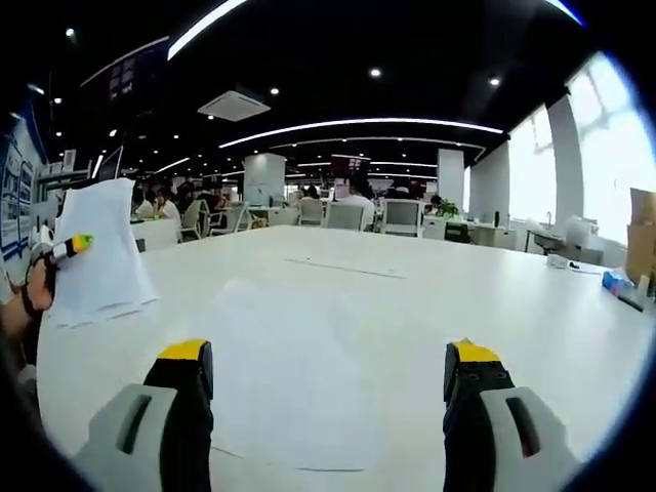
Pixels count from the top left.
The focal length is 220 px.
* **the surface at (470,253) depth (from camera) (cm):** 65
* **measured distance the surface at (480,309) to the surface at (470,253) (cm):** 48
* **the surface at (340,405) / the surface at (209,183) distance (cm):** 551
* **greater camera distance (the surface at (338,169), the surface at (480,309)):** surface at (338,169)
